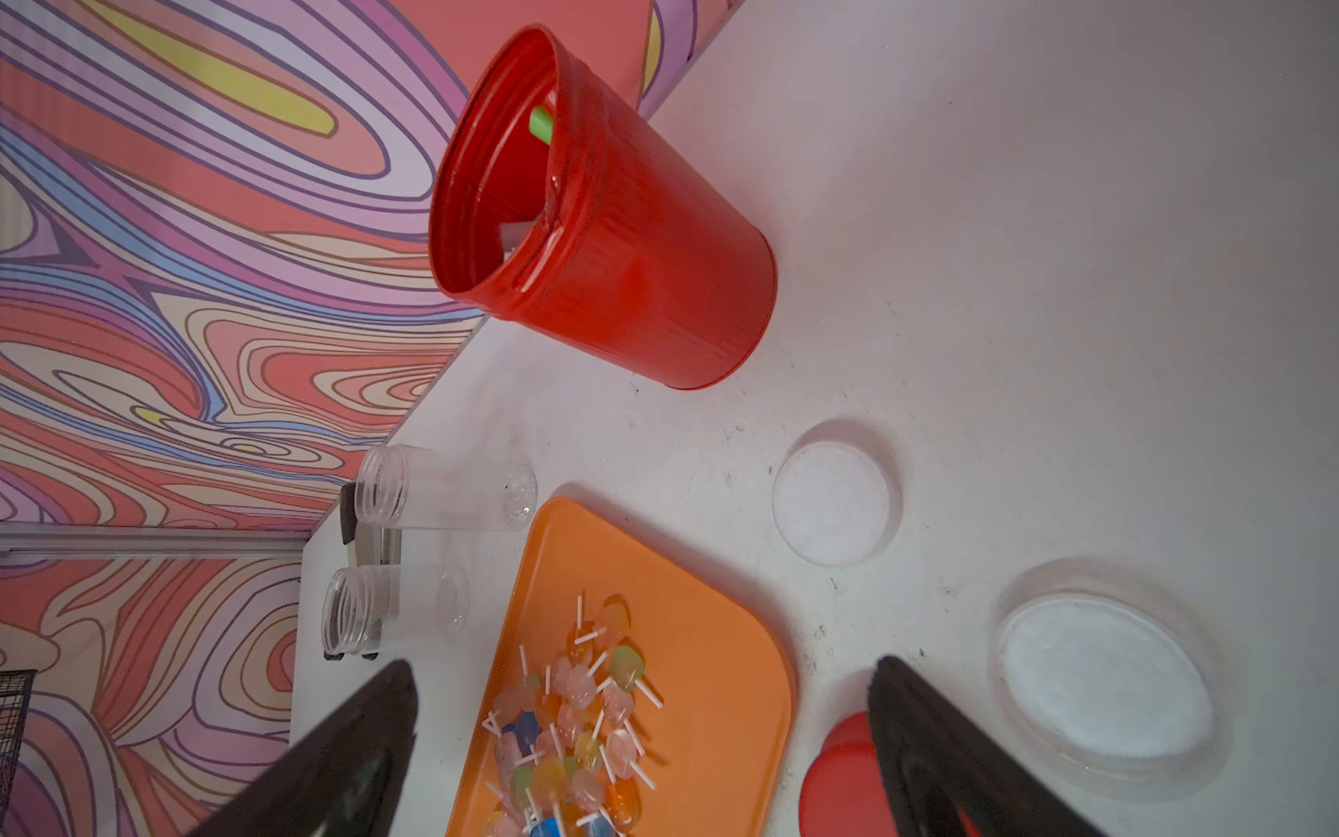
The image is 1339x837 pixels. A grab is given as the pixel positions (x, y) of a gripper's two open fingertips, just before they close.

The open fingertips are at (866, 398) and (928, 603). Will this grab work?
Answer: No

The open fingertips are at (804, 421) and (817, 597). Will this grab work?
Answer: Yes

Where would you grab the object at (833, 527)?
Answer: [[822, 589], [849, 421]]

